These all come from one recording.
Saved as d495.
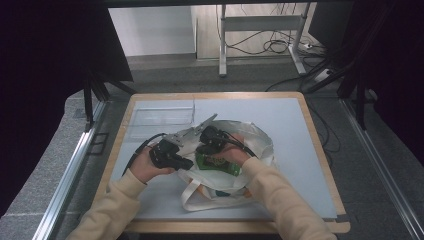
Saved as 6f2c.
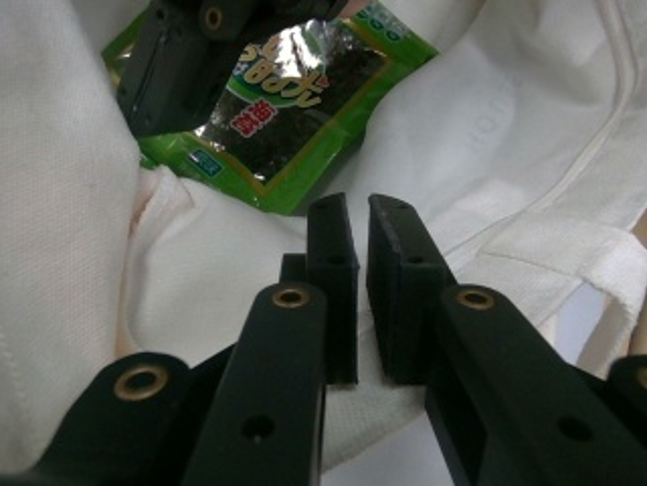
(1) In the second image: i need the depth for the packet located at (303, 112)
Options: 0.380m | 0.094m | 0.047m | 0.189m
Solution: 0.189m
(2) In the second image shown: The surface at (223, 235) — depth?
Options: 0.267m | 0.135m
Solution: 0.135m
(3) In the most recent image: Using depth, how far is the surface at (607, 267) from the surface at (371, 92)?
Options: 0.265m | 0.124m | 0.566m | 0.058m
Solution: 0.124m
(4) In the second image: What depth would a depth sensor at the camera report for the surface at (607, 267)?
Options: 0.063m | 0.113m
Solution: 0.113m
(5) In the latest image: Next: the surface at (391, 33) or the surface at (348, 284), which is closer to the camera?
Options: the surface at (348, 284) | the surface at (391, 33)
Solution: the surface at (348, 284)
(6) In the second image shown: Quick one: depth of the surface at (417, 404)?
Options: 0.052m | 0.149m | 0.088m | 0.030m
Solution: 0.088m
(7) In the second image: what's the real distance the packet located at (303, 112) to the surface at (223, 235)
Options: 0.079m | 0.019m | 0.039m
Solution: 0.079m
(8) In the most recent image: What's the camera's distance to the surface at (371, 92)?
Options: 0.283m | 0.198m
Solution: 0.198m
